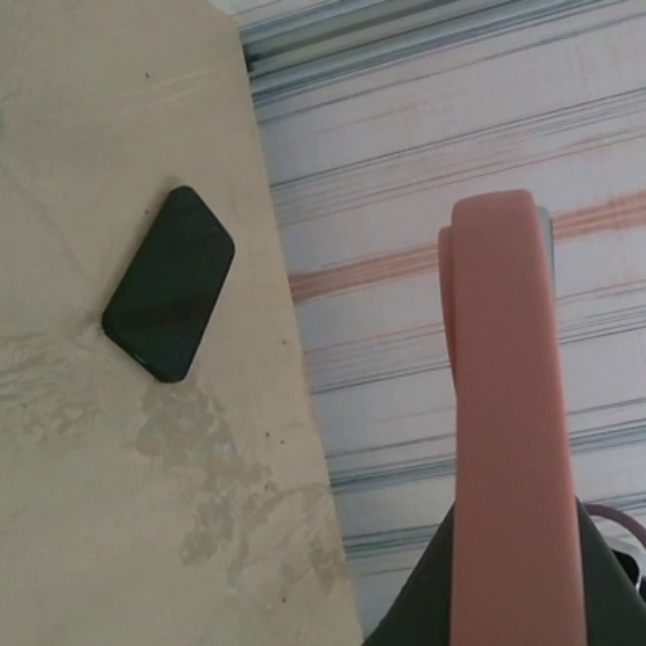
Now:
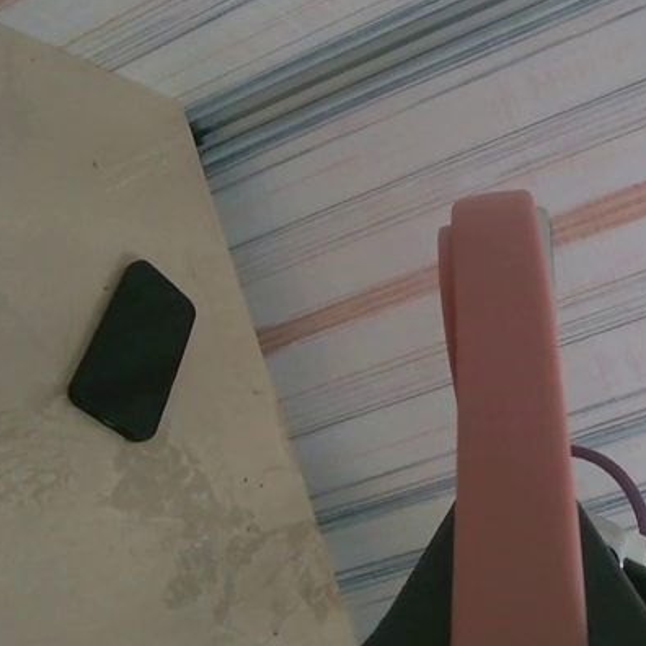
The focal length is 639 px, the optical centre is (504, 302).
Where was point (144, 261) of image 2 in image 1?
[188, 188]
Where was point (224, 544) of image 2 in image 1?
[242, 500]
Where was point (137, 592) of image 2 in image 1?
[154, 546]
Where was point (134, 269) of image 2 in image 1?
[177, 195]
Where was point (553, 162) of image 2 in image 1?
[626, 140]
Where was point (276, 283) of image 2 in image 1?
[312, 229]
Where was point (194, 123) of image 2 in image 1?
[248, 46]
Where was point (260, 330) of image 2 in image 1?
[292, 276]
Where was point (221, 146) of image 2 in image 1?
[272, 74]
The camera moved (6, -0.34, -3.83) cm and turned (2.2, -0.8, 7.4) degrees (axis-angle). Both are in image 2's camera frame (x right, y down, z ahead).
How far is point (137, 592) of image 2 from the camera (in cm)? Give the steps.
Match in image 1: (154, 546)
Lens distortion: small
With the camera's turn undone = (154, 546) rotated by (-2.2, 0.8, -7.4) degrees = (196, 616)
Shift in x = 196 - 137 = 59 px
Pixels from centre = 196 - 504 = -308 px
Depth = (focal length · move right - pixels from centre · move ahead) / shift = (639 · 6 - (-308) · (-3.83)) / 59 = (3834 - 1179.64) / 59 = 2654.36 / 59 = 45.0 cm
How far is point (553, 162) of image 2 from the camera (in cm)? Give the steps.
Match in image 1: (626, 140)
Lens distortion: small
With the camera's turn undone = (626, 140) rotated by (-2.2, 0.8, -7.4) degrees = (614, 151)
Shift in x = 614 - 553 = 61 px
Pixels from centre = 614 - 504 = 110 px
Depth = (focal length · move right - pixels from centre · move ahead) / shift = (639 · 6 - 110 · (-3.83)) / 61 = (3834 - (-421.3)) / 61 = 4255.3 / 61 = 69.8 cm
